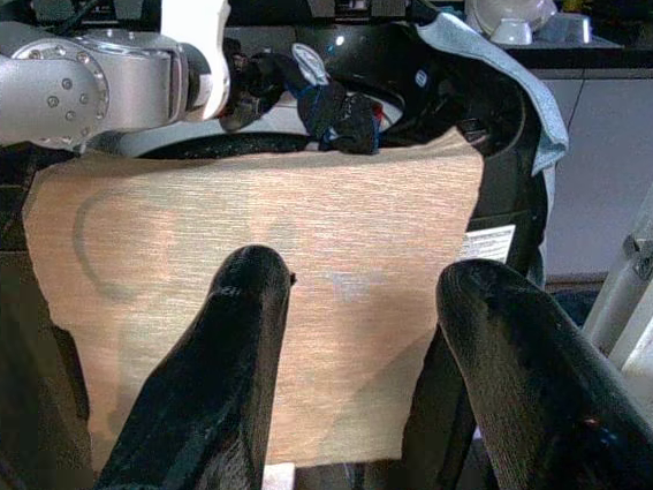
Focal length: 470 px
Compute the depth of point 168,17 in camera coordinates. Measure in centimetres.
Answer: 31.7
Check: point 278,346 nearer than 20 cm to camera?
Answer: yes
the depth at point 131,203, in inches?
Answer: 12.8
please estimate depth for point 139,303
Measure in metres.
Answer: 0.360
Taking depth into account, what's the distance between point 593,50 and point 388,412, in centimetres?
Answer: 91.2
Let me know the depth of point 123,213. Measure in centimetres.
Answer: 32.8
